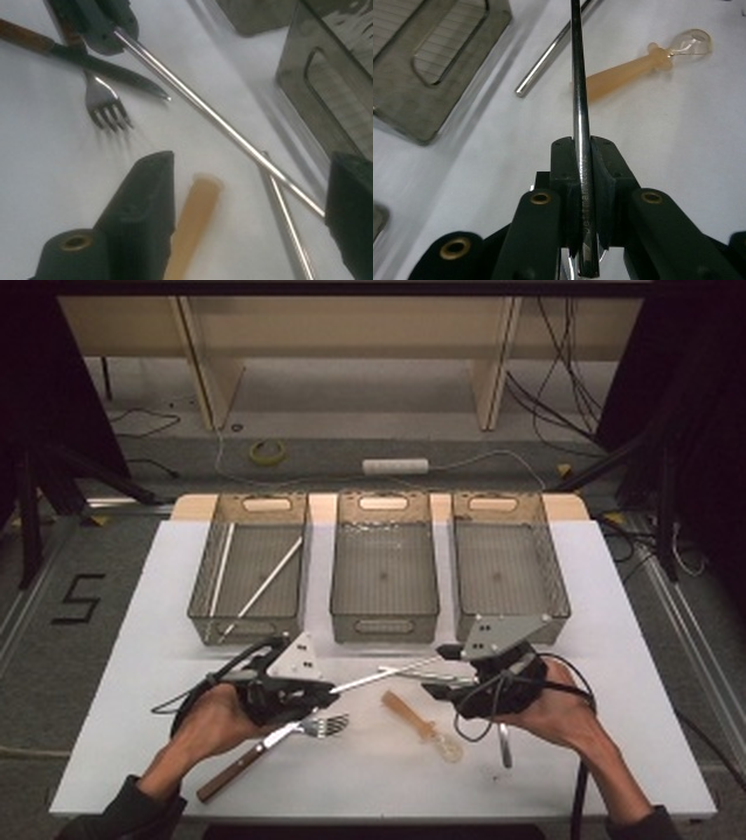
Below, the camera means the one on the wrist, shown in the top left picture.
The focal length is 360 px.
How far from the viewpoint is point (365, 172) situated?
0.267ft

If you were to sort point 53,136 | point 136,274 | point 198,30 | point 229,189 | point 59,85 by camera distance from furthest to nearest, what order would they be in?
point 198,30 > point 59,85 > point 53,136 > point 229,189 > point 136,274

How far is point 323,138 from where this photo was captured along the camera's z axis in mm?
245

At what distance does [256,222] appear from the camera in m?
0.220

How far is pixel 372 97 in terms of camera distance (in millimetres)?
188

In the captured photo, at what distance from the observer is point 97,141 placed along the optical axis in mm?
252

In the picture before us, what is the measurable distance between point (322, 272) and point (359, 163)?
0.142 meters

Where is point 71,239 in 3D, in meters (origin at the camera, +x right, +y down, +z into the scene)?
(-0.021, 0.019, 0.069)

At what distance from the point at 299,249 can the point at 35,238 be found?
0.154 metres

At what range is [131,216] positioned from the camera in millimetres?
71

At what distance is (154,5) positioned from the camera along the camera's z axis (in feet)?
1.107

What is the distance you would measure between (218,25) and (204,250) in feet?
0.671

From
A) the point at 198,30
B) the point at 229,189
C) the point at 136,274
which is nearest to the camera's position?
the point at 136,274

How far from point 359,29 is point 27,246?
28.3 centimetres

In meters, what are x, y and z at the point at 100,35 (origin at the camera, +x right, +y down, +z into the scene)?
(-0.043, -0.053, 0.190)

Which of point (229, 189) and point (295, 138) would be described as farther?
point (295, 138)

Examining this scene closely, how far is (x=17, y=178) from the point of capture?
235 millimetres

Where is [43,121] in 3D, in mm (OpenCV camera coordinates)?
(-98, -12, 260)

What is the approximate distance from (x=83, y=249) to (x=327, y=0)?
0.243 m

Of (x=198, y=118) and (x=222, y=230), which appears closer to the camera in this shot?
(x=222, y=230)

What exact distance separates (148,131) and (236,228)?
0.300ft

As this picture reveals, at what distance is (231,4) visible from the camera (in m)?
0.314

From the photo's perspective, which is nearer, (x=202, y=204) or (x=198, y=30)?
(x=202, y=204)
